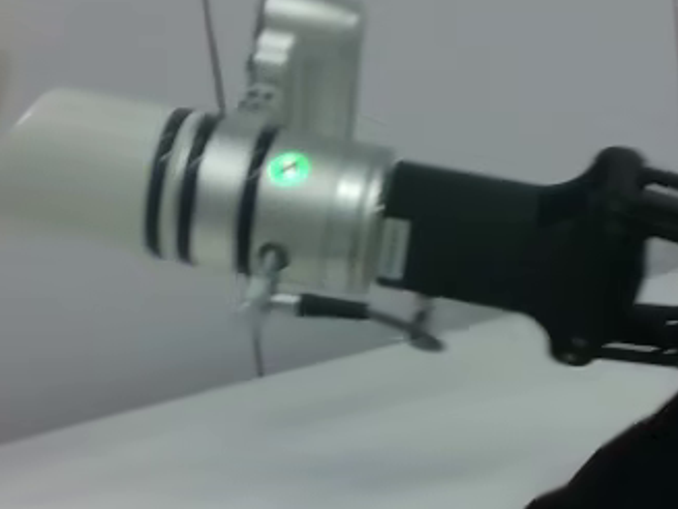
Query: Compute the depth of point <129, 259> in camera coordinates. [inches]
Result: about 34.4 in
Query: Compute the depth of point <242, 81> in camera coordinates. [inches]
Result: about 35.2 in
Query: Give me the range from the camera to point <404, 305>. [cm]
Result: about 96.5 cm
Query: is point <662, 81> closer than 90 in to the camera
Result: yes
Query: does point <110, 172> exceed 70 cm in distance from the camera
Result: no
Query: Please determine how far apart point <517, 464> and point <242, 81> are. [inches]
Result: about 15.9 in
